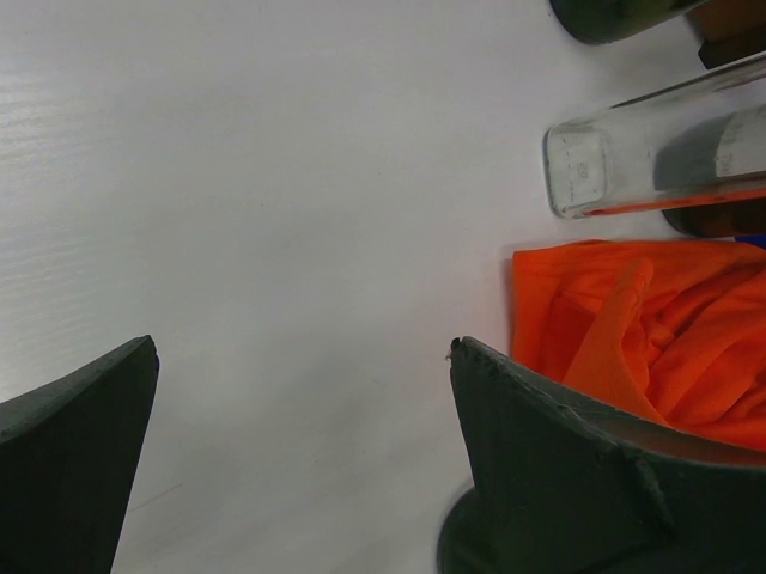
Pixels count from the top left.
1. For the next grasp on the dark green bottle, shift left or shift right?
right
2. Teleop check — nudging the hand 100 mm forward, would it still be short of the dark green bottle? (Y/N)
Y
3. How far is the orange cloth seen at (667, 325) displaced sideways from the gripper fingers? I need it in millimetres.
right by 209
